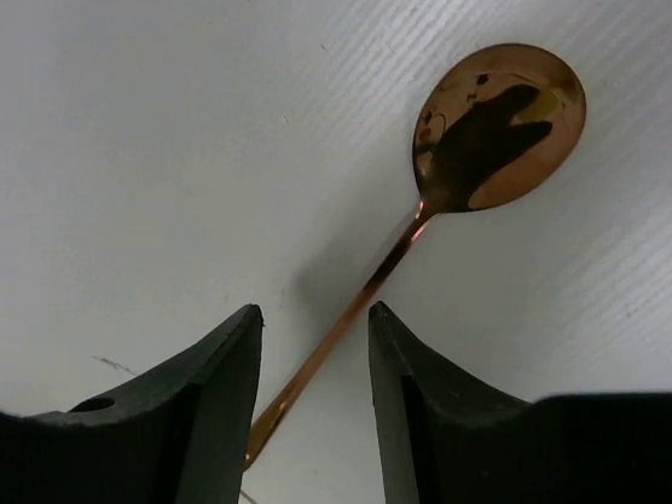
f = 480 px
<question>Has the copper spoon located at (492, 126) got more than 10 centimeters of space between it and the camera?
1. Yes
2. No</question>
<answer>1. Yes</answer>
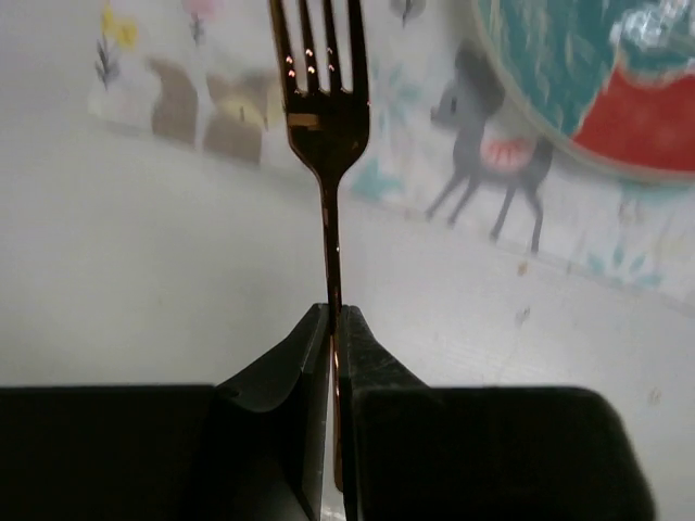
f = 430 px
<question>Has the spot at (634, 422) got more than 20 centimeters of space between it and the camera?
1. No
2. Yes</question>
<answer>2. Yes</answer>
